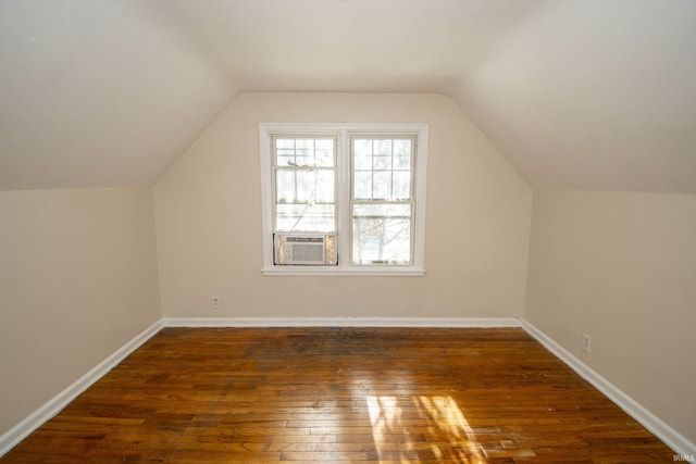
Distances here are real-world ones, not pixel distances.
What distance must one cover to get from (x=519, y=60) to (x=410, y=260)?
201cm

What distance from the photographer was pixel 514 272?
315cm

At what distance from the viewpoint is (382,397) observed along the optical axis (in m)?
2.10

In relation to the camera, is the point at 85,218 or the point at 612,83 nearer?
the point at 612,83

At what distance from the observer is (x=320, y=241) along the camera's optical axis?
3.15 metres

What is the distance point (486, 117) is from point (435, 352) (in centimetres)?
221

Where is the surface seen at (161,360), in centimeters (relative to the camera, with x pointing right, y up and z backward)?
(-165, -114, -256)

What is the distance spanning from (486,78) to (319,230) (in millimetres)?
2032

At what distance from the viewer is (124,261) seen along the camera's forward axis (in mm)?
2615

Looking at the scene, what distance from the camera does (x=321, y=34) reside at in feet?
5.96

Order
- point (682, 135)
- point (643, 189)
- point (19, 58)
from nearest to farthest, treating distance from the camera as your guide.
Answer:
point (19, 58) → point (682, 135) → point (643, 189)

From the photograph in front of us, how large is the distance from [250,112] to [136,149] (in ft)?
3.59

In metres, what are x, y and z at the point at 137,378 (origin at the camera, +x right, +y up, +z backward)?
(-1.68, -1.17, -2.30)

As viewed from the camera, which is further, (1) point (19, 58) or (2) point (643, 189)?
(2) point (643, 189)

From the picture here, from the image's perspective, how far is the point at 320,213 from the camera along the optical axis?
3.15 m

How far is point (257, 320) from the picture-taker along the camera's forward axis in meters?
3.17

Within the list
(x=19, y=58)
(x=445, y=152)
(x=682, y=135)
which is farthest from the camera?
(x=445, y=152)

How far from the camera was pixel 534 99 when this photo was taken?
77.3 inches

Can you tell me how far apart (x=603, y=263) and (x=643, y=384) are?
0.83m

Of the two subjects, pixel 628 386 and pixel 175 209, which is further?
pixel 175 209

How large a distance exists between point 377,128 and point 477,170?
1129mm

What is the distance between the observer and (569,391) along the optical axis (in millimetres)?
2176

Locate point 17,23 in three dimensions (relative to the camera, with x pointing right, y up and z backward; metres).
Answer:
(-1.26, 0.80, -1.11)
